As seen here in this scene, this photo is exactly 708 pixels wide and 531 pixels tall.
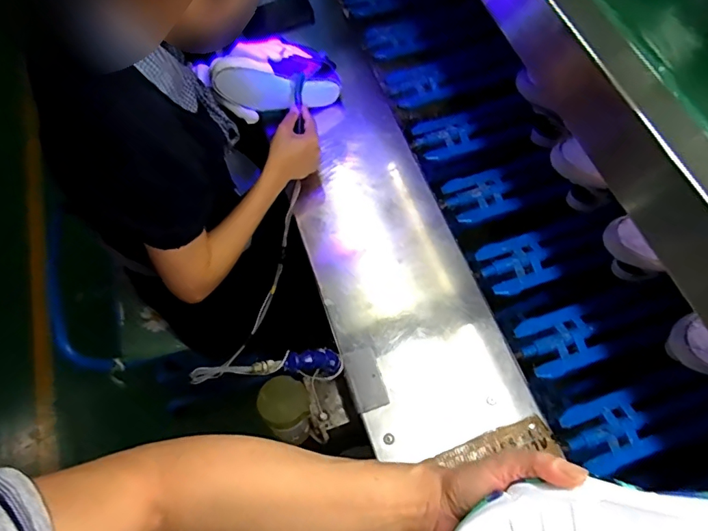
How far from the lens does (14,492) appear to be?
8.82 inches

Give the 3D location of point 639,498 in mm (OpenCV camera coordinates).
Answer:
(173, 141, 288)

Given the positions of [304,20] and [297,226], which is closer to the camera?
[297,226]

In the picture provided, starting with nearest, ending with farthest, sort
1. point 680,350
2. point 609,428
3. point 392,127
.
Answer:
point 680,350
point 609,428
point 392,127

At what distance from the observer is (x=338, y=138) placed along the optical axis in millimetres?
886

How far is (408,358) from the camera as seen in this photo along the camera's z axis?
0.71 m

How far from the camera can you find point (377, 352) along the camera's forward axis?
2.337 feet

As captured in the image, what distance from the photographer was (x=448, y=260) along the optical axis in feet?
2.48

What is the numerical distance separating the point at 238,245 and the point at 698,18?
60.2 cm

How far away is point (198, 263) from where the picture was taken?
677 millimetres

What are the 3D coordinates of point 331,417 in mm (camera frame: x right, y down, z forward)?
(-34, 230, 722)

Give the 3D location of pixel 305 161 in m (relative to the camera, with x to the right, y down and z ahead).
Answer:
(-0.078, -0.167, 0.759)

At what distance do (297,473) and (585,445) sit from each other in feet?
1.62

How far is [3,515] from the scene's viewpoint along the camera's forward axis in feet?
0.71

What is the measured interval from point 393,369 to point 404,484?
13.38 inches

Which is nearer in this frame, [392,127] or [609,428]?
[609,428]

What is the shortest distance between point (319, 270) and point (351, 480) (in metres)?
0.44

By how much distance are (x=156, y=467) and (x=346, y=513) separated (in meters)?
0.14

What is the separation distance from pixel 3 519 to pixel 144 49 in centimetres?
40.2

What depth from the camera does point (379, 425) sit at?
0.67 metres

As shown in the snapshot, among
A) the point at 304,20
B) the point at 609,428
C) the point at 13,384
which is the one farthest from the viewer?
the point at 13,384

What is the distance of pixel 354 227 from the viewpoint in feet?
2.61
